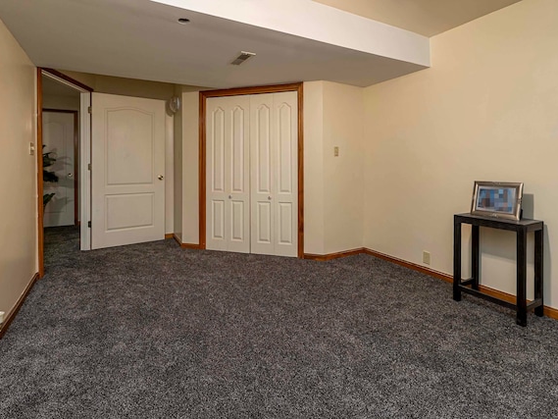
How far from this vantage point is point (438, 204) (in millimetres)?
3282

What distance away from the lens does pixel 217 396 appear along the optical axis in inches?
61.2

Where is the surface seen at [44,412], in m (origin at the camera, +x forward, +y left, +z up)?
(1.45, 1.00, -0.87)

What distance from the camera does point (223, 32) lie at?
252 cm

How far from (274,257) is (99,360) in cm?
246

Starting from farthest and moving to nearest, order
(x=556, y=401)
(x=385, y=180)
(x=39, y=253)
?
(x=385, y=180) → (x=39, y=253) → (x=556, y=401)

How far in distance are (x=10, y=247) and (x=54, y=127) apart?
14.9 ft

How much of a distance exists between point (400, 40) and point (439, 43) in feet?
1.31

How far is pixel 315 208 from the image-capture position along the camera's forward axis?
4006 mm

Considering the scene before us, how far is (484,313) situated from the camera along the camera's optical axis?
97.5 inches

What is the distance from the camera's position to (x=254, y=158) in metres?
4.26

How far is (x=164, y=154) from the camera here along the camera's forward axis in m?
5.04

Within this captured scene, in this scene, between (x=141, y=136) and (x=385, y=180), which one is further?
(x=141, y=136)

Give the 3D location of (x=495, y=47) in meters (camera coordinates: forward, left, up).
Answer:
(2.69, -1.73, 1.29)

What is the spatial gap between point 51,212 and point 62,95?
207 cm

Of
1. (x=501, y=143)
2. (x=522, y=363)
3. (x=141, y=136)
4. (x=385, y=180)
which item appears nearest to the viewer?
(x=522, y=363)

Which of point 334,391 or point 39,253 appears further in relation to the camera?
point 39,253

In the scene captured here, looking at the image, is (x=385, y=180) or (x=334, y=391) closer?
(x=334, y=391)

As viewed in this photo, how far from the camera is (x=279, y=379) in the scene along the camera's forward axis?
1.69m

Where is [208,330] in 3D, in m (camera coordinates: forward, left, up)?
(2.22, 0.46, -0.79)

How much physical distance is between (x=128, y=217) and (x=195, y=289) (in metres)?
2.31

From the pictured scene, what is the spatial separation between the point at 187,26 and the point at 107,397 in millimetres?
2331

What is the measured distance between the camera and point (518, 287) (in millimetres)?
2285
